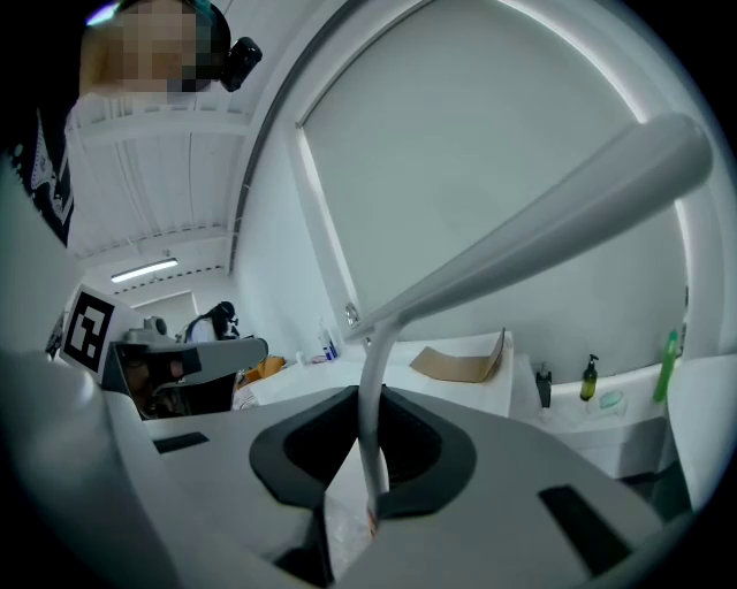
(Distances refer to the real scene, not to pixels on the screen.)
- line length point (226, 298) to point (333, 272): 3917 mm
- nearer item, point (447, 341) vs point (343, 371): point (447, 341)
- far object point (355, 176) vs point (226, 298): point (226, 298)
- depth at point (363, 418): 86 mm
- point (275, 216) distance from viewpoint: 1212 mm
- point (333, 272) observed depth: 1004 mm
